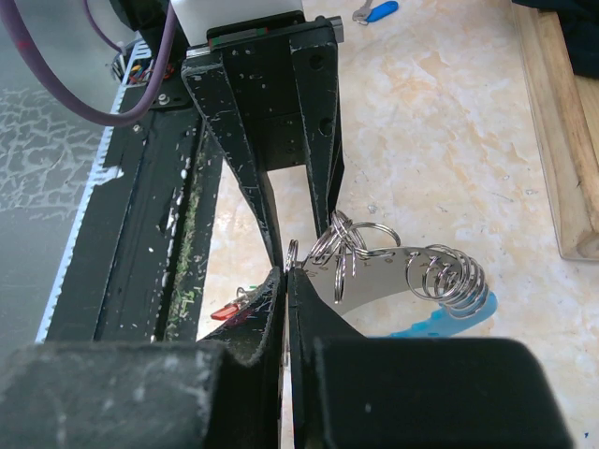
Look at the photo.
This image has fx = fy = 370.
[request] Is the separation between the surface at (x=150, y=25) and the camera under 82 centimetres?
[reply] Yes
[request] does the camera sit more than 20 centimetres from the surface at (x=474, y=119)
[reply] Yes
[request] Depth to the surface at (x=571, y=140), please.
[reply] The camera is 29.4 centimetres from the surface at (x=571, y=140).
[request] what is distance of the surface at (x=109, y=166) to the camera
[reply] The surface at (x=109, y=166) sits about 43.8 centimetres away.
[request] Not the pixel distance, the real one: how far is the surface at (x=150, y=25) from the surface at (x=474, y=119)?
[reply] Approximately 38.7 centimetres.
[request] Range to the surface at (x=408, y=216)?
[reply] I'd say 34.8 centimetres.
